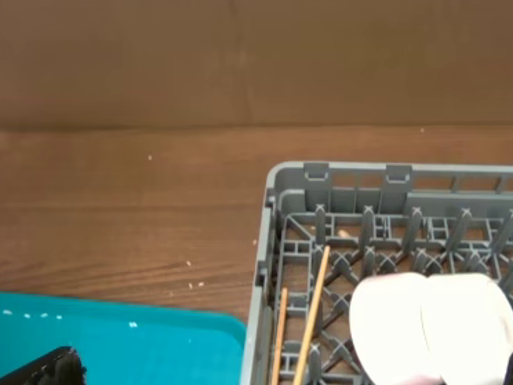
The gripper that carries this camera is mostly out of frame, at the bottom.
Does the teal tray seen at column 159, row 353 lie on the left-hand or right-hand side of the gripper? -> left
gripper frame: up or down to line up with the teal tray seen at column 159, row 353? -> down
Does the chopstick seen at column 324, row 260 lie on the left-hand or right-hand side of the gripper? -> right
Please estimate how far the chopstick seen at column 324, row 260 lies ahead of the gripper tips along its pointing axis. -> about 13.7 inches
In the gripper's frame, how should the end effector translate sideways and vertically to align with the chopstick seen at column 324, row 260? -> 1.2 inches right / 7.1 inches down
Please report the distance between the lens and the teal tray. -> about 19.5 inches
